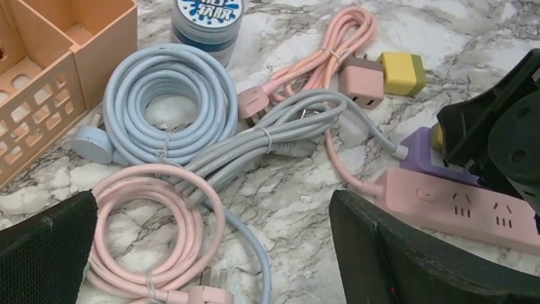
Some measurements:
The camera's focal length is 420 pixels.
**Question:** If the photo were flipped horizontally, which side would the pink power strip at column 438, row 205 be on, right or left?
**Answer:** left

**Question:** With pixel columns counted from the left edge, is the pink power strip's column minus the centre column negative or positive?
**Answer:** positive

**Question:** If you read the image row by row starting at the bottom edge, which of the plug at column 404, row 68 or the pink power strip comes up first?
**Answer:** the pink power strip

**Question:** Measuring the plug's sideways offset from the gripper along the camera's right-to-left axis, is it negative or positive?
**Answer:** negative

